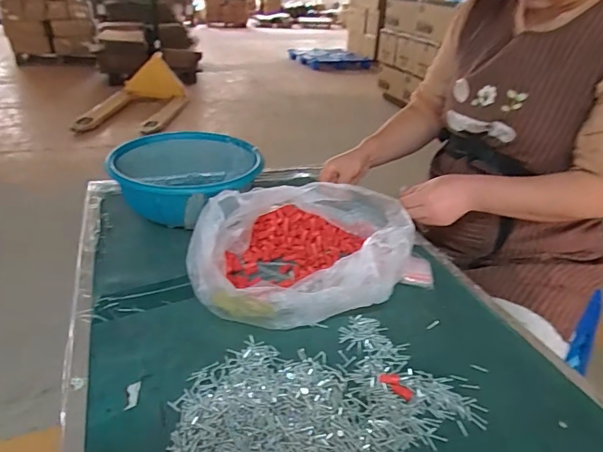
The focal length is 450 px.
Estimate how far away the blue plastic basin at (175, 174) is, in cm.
92.4
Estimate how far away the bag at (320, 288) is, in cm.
73.4
